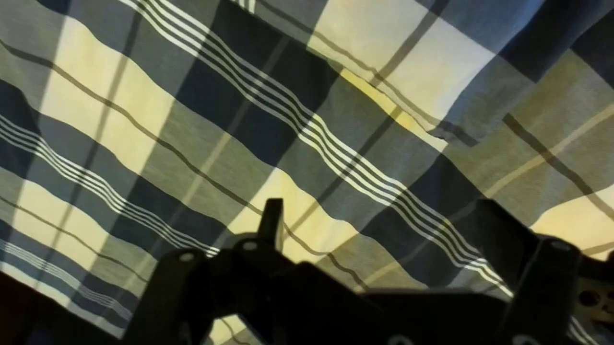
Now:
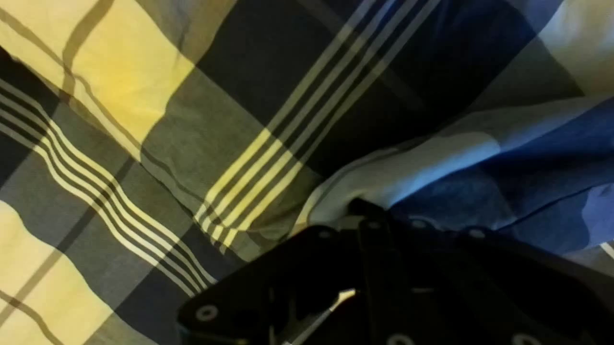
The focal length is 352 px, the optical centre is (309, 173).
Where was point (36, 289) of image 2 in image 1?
[119, 89]
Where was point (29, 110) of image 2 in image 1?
out of view
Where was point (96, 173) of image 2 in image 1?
out of view
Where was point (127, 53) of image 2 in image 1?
out of view
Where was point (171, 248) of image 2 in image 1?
[203, 38]
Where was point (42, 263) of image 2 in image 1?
[116, 66]
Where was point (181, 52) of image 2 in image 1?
out of view
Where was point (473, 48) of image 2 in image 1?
out of view
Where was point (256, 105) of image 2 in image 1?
out of view
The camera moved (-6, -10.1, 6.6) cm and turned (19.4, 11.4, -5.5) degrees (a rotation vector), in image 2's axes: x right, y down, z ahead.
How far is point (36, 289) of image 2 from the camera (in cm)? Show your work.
Match in image 1: (119, 89)
Lens distortion: small
With the camera's turn undone = (119, 89) rotated by (-19.4, -11.4, 5.5) degrees = (29, 184)
Shift in y = 184 - 289 = -105 px
Pixels from centre = 184 - 173 = 11 px
Depth = (focal length * move down - pixels from centre * move ahead) / shift = (352 * (-10.1) - 11 * 6.6) / (-105) = (-3555.2 - 72.6) / (-105) = -3627.8 / (-105) = 34.6 cm
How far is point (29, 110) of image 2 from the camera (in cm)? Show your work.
Match in image 1: out of view, so can't triangulate
Estimated depth ~ 30.7 cm
